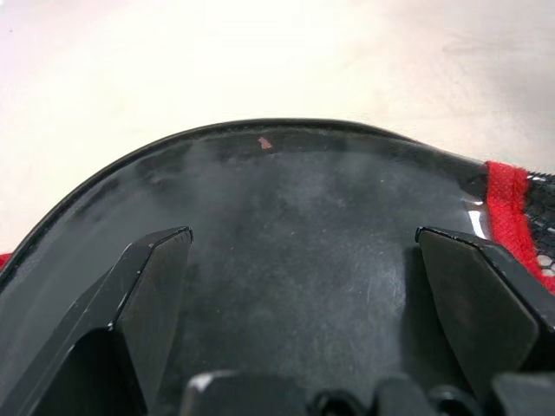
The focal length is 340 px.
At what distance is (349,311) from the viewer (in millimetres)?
96

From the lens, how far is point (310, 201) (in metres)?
0.121

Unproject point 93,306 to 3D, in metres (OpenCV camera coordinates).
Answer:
(-0.033, 0.018, 0.061)

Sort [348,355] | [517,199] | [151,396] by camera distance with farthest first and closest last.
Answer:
[517,199]
[348,355]
[151,396]

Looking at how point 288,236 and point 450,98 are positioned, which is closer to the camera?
point 288,236

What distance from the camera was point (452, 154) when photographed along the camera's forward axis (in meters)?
0.126

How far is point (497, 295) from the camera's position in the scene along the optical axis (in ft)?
0.221

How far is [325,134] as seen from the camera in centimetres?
14.0

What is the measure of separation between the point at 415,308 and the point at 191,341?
63mm

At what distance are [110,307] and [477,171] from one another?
0.117 metres

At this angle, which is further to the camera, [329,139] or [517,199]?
[329,139]

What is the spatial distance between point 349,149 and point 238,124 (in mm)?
50

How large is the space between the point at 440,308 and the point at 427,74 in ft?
0.460

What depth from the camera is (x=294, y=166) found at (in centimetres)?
13.2

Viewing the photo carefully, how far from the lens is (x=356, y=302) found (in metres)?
0.098

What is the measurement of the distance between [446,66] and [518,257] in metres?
0.131

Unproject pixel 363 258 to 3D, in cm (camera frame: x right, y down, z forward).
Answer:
(2.7, 1.6, 10.7)

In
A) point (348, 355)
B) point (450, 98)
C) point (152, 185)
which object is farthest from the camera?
point (450, 98)

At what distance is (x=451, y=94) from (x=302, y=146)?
0.091 meters

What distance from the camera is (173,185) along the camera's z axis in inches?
5.29

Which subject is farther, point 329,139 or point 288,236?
point 329,139

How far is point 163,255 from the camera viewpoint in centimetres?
8.1

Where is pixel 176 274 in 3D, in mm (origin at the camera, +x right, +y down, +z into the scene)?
(-27, 18, 92)
